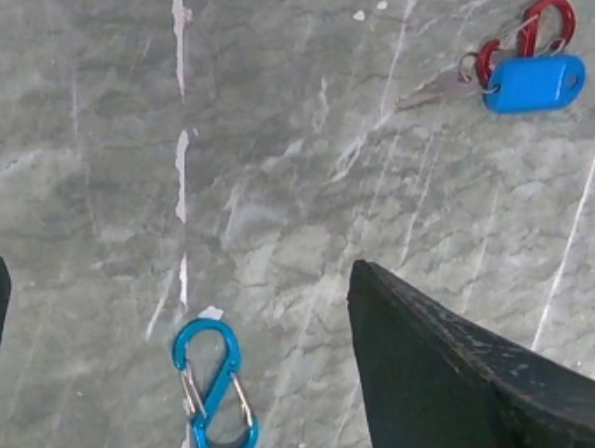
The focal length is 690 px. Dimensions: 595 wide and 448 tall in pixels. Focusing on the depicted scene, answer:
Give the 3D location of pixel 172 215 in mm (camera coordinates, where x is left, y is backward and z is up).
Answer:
(42, -227, 3)

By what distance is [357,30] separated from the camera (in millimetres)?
254

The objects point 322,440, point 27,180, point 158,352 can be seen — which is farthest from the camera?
point 322,440

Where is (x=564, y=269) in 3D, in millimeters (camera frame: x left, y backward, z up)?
(-109, -303, -19)

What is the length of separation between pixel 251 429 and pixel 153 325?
5.1 cm

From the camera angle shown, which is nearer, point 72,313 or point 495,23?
point 72,313

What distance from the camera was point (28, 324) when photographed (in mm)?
209

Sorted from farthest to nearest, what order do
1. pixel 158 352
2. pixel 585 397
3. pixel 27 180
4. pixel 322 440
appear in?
pixel 322 440 → pixel 158 352 → pixel 27 180 → pixel 585 397

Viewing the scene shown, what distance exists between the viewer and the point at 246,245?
240 millimetres

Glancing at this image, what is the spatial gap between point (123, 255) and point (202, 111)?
0.06 metres

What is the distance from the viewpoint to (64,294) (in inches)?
8.39

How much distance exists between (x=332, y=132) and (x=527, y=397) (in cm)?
18.0

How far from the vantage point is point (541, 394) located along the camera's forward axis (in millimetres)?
83

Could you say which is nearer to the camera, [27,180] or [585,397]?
[585,397]

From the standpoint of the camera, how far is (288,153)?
0.24 meters

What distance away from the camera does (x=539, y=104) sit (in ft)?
0.93

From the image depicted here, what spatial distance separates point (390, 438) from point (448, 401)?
0.03m

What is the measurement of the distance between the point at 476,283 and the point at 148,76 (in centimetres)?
15.2

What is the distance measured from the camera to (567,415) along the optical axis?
0.07m

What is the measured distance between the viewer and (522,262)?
293 mm

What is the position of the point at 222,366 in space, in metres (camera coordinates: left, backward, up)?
(0.026, -0.234, -0.048)

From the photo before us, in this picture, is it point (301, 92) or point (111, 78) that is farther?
point (301, 92)
